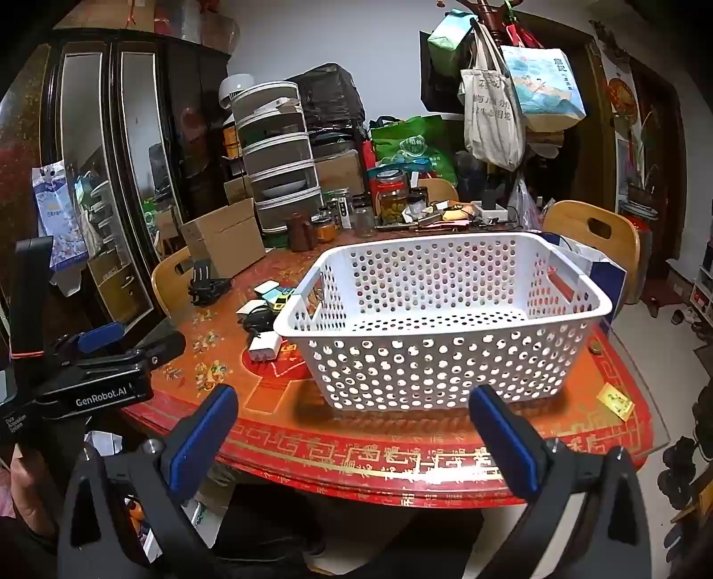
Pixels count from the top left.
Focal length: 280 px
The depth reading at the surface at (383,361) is 23 centimeters.
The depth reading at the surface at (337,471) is 24 centimeters.
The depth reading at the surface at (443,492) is 19 centimeters.
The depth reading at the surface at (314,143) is 118 centimeters.
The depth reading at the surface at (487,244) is 36 centimeters.
